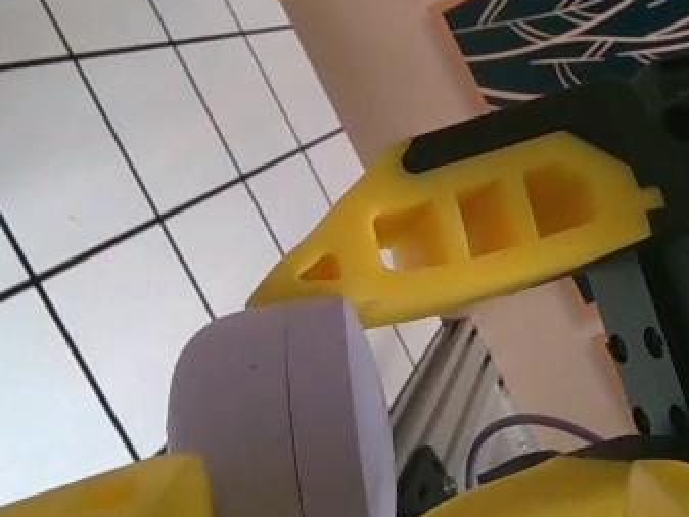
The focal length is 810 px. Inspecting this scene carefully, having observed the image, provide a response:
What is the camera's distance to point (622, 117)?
121mm

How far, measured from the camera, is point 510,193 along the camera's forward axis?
12.3cm

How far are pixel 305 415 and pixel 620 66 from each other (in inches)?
26.11

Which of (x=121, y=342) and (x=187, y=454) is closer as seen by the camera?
(x=187, y=454)

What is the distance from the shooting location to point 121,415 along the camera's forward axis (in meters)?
0.388

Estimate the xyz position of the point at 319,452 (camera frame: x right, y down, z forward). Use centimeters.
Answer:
(-0.3, 2.3, 9.9)

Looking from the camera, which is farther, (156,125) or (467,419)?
(467,419)

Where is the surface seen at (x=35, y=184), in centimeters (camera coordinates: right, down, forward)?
(-14.6, -3.5, 39.3)

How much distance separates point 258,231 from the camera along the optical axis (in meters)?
0.541

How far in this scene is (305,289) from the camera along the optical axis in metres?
0.125

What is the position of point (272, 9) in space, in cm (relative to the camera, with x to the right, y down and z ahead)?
(-6.1, -21.3, 68.4)

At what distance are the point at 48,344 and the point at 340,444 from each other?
297mm

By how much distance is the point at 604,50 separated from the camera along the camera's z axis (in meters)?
0.686

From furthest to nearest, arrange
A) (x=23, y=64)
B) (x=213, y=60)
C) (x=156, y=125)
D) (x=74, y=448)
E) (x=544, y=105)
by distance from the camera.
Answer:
(x=213, y=60) > (x=156, y=125) > (x=23, y=64) > (x=74, y=448) > (x=544, y=105)

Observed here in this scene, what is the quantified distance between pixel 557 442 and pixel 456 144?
2.459ft

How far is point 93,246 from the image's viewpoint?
0.411 meters

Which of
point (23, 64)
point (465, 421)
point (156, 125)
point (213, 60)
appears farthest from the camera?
point (465, 421)

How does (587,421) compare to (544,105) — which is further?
(587,421)

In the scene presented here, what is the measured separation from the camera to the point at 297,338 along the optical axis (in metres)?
0.107

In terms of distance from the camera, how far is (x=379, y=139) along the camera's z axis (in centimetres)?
78.2

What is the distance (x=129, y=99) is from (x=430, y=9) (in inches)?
13.74

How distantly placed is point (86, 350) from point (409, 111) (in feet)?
1.497

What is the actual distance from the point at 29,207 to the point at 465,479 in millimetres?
425
